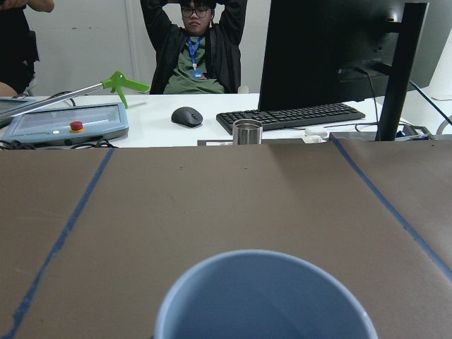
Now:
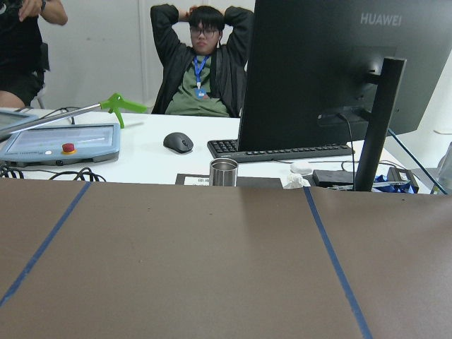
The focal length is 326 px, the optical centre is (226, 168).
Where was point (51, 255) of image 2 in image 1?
[91, 213]
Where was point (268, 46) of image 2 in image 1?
out of view
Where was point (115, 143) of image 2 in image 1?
[123, 120]
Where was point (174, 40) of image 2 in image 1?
[165, 22]
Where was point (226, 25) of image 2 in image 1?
[217, 4]
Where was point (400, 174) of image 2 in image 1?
[416, 130]
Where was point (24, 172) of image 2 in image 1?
hidden
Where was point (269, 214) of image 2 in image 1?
[304, 165]
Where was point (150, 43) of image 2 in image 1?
[138, 29]
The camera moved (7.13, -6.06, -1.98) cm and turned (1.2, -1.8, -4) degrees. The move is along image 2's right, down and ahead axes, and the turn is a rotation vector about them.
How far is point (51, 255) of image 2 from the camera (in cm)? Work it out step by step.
Same point in image 1: (91, 213)
Lens distortion: small
Without the rotation = (91, 213) rotated by (-1.2, 1.8, 4) degrees = (99, 210)
Disparity in x = 99 − 51 = 48 px
Pixels from centre = 99 − 226 = -127 px
Depth = (focal length × move right − pixels from centre × move ahead) ÷ disparity = (326 × 7.13 − (-127) × (-1.98)) ÷ 48 = (2324.38 − 251.46) ÷ 48 = 2072.92 ÷ 48 = 43.2 cm
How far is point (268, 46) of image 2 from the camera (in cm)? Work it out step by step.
Same point in image 1: out of view, so can't triangulate
Estimated depth ≈ 56.7 cm
